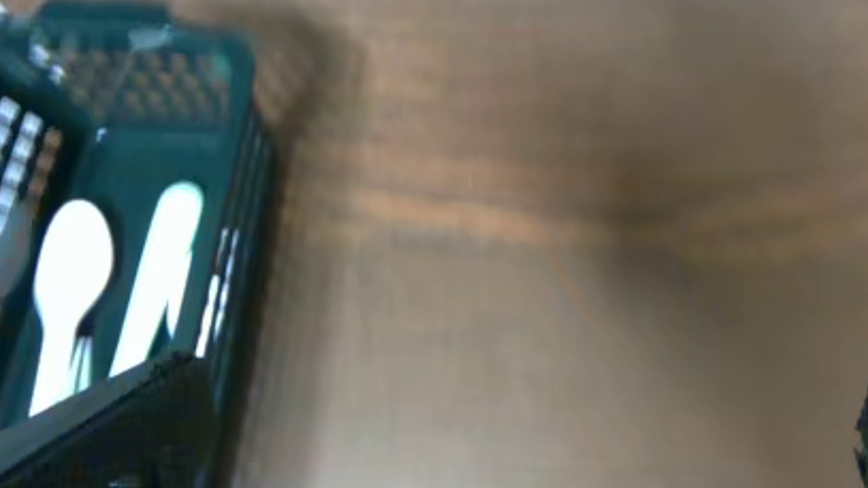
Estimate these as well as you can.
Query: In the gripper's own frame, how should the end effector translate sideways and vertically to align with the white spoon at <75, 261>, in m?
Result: left by 0.215 m and down by 0.106 m
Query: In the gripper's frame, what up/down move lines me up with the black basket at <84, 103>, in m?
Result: down by 0.042 m
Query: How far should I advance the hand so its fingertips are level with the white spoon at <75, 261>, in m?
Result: approximately 0.200 m
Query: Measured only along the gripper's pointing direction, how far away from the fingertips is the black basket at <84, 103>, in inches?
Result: approximately 9.5 in
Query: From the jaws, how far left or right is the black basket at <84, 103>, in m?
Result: left by 0.219 m
